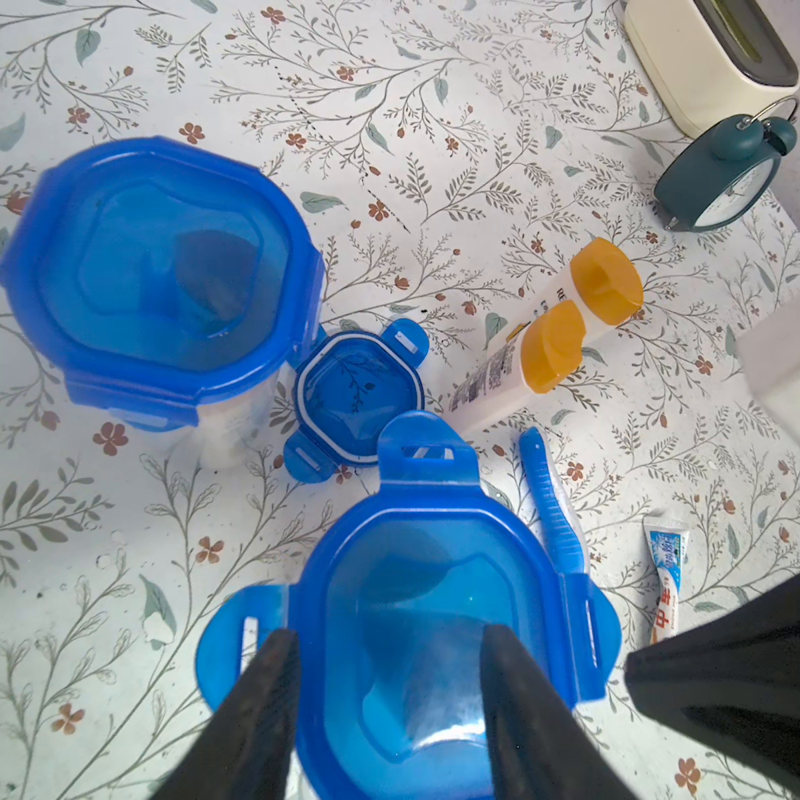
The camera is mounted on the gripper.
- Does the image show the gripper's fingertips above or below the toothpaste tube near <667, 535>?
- Below
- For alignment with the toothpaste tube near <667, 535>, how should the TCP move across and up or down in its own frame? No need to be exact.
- Right: 19 centimetres, down: 14 centimetres
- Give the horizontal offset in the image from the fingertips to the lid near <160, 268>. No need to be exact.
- Left: 8 centimetres
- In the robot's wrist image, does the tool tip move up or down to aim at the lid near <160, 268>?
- Up
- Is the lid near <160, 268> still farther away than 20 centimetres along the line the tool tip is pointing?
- No
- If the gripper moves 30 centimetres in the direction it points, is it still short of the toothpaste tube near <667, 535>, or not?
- No
